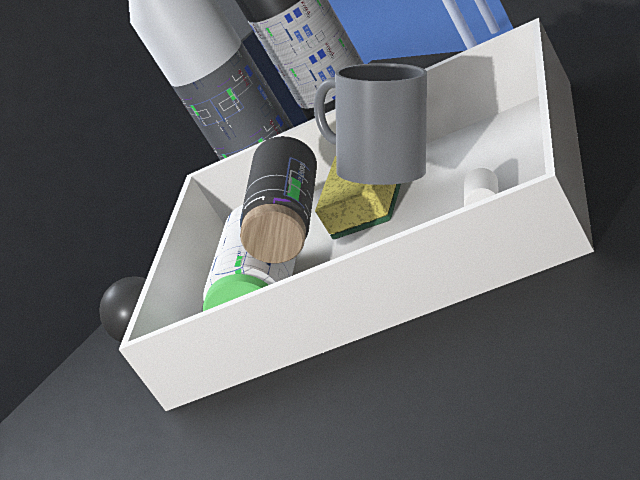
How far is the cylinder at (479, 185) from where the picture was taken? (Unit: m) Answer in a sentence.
It's roughly 1.068 metres from the lens.
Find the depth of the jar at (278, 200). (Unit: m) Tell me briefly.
Depth: 1.069 metres.
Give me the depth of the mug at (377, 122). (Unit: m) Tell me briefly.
Close to 1.094 metres.
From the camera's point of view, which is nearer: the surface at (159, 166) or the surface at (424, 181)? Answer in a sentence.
The surface at (424, 181) is in front.
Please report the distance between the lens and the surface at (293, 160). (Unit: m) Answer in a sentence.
That's 1.120 metres.
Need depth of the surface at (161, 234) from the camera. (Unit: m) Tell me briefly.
1.751 metres.
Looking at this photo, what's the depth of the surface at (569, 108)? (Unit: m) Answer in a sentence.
I'd estimate 1.137 metres.
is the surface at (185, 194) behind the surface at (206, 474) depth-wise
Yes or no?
Yes
